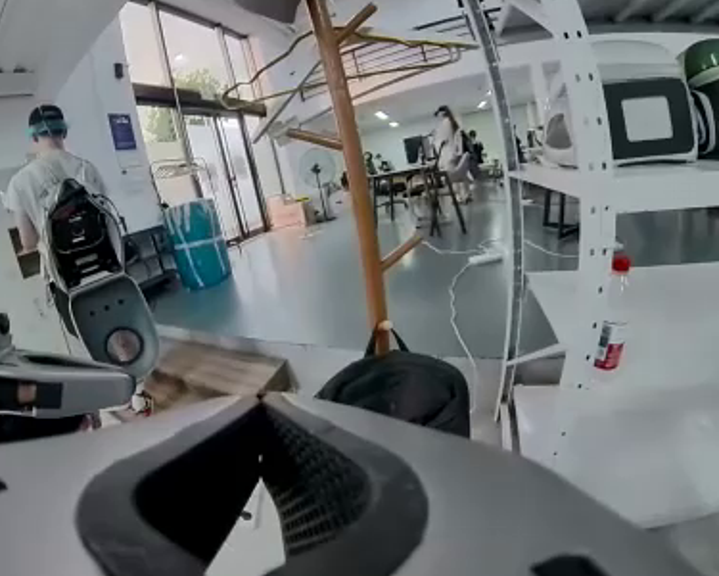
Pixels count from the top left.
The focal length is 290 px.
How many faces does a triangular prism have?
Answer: A triangular prism has five faces.
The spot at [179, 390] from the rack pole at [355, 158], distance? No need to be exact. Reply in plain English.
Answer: Around 166 centimetres.
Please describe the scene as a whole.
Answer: The scene is a spacious, well-lit room with a grey floor, white walls and tall glass windows and doors. A person in a cap and light-coloured shirt stands with their back to the camera on the left, while other people are near tables in the background. A wooden coat stand is in the middle, and white metal shelving is on the right.
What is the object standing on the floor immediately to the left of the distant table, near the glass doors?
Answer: A standing fan
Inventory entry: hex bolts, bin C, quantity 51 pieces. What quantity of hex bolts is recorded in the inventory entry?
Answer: 51 pieces
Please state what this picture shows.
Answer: The picture shows a bright indoor workspace with a grey floor, seen from behind grey equipment, with people, furniture and shelving in view.
